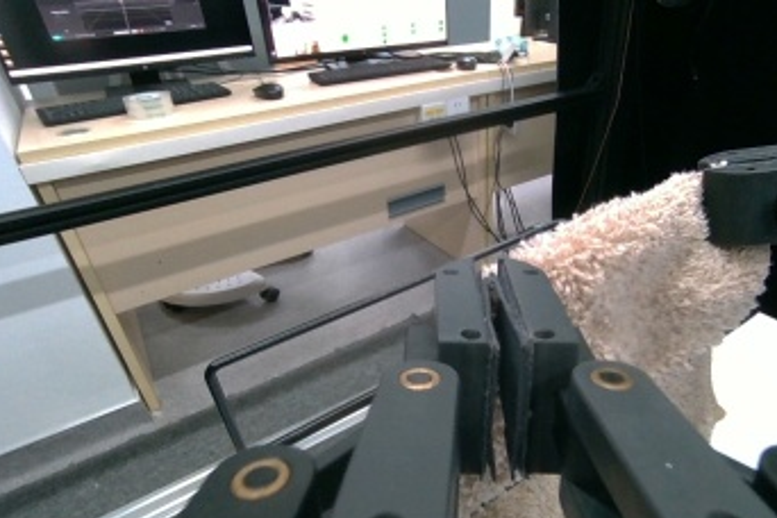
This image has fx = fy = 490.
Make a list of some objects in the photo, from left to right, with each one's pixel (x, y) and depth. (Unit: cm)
1. wooden desk: [128, 264], 118.8 cm
2. small white box: [155, 103], 114.4 cm
3. black keyboard: [182, 94], 129.5 cm
4. black computer mouse: [266, 92], 126.2 cm
5. black keyboard: [419, 64], 154.0 cm

